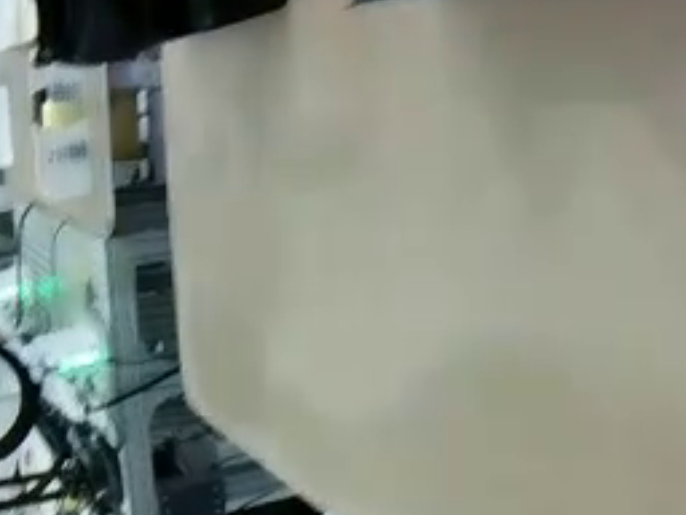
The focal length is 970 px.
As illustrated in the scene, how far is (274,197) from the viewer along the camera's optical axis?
29.42 inches

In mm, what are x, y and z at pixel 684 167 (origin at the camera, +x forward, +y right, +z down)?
(388, 143, -38)

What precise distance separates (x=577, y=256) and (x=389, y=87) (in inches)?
7.36

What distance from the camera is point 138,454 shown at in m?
1.88

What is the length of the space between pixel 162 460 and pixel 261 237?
4.238 feet

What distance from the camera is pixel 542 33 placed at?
45.7cm

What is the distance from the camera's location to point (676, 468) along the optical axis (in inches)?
16.06

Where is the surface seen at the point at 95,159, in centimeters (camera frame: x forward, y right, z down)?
(179.0, -46.7, -18.7)

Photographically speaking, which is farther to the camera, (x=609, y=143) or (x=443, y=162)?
(x=443, y=162)

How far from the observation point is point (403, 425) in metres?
0.61

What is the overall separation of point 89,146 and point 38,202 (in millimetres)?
449

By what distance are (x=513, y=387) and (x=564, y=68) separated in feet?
0.56

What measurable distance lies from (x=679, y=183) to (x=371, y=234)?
0.859ft

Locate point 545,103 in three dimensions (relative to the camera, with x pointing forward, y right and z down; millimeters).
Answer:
(462, 98, -75)

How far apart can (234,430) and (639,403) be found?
1.723 ft

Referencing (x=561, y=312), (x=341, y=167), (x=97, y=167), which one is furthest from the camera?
(x=97, y=167)

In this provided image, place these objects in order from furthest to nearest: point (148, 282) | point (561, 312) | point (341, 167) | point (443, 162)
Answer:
point (148, 282) > point (341, 167) > point (443, 162) > point (561, 312)

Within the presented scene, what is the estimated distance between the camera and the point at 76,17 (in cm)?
68.4

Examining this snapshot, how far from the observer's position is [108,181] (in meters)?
1.78

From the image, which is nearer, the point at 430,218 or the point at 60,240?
the point at 430,218

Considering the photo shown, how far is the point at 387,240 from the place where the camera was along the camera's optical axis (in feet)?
1.98

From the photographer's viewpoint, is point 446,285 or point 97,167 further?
point 97,167

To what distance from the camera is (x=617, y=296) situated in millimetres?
432
